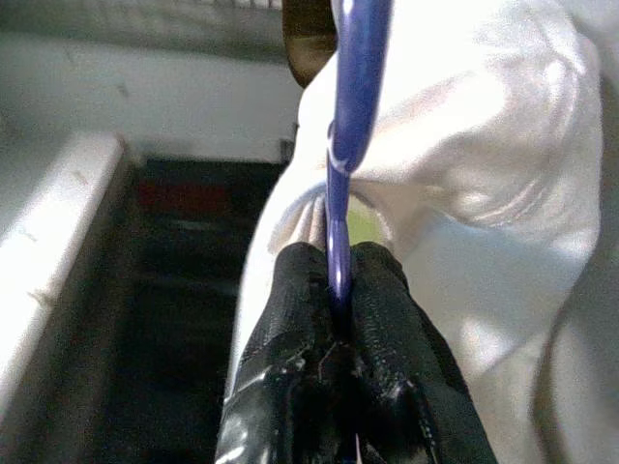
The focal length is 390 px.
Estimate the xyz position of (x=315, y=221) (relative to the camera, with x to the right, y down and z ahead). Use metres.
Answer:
(0.002, -0.001, 0.111)

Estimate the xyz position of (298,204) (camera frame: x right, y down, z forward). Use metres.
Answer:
(-0.003, -0.007, 0.117)

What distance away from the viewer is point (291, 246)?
0.294 feet

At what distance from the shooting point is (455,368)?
0.062 metres

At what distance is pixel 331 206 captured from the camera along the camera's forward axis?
0.077 m

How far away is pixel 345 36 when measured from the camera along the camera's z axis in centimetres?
5.6

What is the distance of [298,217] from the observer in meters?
0.116

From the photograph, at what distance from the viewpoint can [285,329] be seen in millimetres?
65

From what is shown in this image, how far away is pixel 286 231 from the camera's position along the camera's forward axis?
11.7 centimetres

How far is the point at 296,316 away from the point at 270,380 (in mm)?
13

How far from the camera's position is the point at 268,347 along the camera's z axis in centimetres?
6.2

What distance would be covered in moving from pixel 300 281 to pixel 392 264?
0.021 metres

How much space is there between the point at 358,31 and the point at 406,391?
0.170ft

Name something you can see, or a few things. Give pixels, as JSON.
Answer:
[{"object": "thin purple hanger bar", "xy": [340, 193]}]

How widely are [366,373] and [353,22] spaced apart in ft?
0.172
